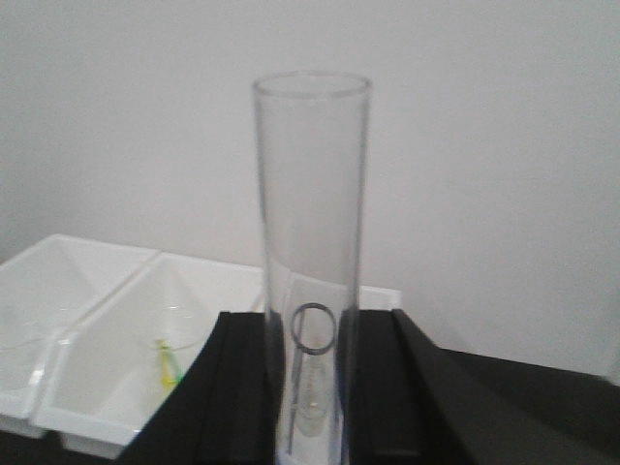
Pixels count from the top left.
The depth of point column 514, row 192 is 580 millimetres.
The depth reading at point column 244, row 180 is 648 millimetres.
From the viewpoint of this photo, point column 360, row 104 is 552 millimetres away.
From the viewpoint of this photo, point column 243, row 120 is 619 millimetres away.
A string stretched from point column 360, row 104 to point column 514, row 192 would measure 213 millimetres.
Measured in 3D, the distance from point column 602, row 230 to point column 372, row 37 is 350 millimetres.
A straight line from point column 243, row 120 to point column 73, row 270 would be 304 millimetres long.
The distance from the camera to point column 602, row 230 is 575 millimetres.
